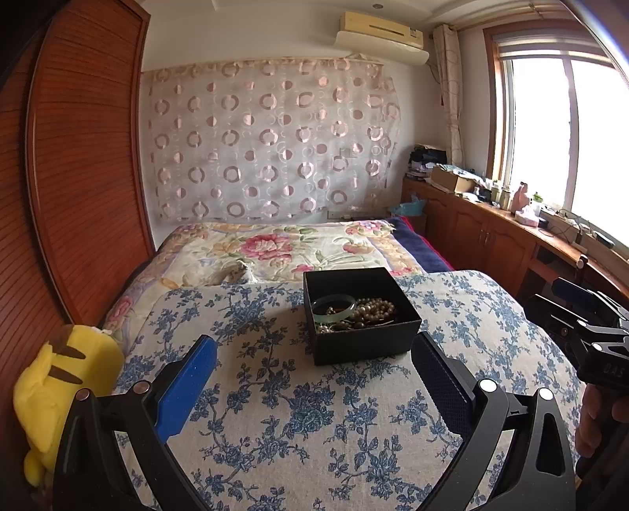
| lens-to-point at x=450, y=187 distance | 5ft |
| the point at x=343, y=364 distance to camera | 1ft |
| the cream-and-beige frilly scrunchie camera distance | cream-and-beige frilly scrunchie not visible |
